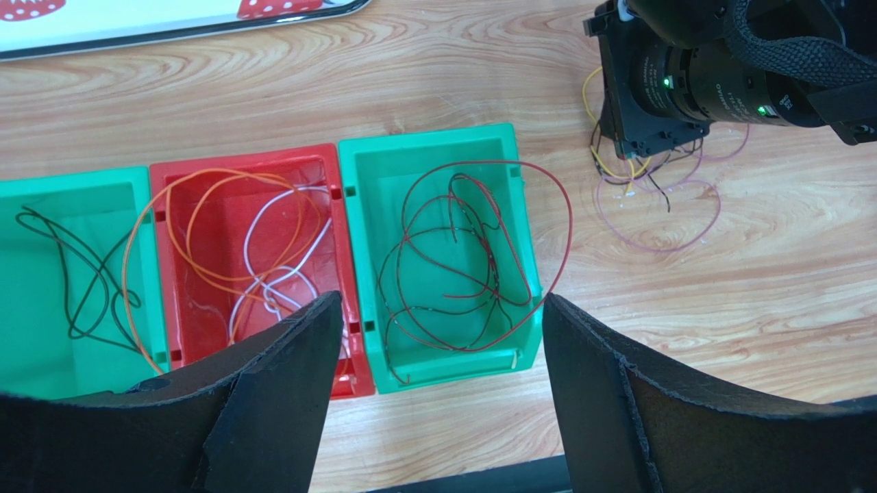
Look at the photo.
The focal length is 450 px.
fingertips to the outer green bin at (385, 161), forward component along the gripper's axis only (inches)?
That'd be 6.9 inches.
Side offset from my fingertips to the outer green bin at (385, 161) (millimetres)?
Around 44 millimetres left.
